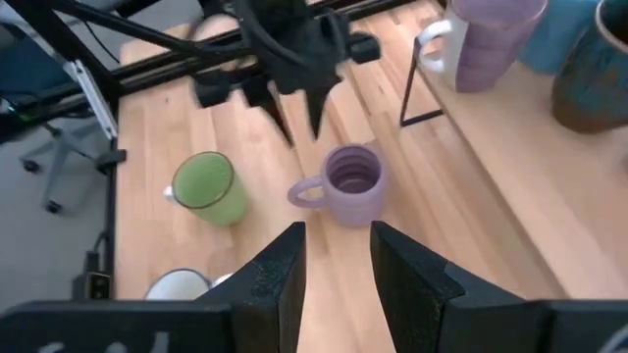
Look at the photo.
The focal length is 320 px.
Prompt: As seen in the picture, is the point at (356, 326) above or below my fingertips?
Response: In the picture, the point at (356, 326) is below the fingertips.

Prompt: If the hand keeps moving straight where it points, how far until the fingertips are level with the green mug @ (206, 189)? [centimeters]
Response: The green mug @ (206, 189): 34.5 cm.

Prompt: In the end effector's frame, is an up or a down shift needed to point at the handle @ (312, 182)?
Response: It's down in the gripper's frame.

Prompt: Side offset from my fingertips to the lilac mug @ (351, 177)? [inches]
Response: Close to 1.9 in right.

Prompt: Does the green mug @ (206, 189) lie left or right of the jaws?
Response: Left.

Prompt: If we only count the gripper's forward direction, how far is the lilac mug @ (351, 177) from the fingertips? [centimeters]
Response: Roughly 33.8 cm.

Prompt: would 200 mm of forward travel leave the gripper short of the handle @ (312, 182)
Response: Yep.

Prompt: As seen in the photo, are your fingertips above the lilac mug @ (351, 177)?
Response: Nope.

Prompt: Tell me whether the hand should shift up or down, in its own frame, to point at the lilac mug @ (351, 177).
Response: Move down.

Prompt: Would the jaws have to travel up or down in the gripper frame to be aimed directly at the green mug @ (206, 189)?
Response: Go down.

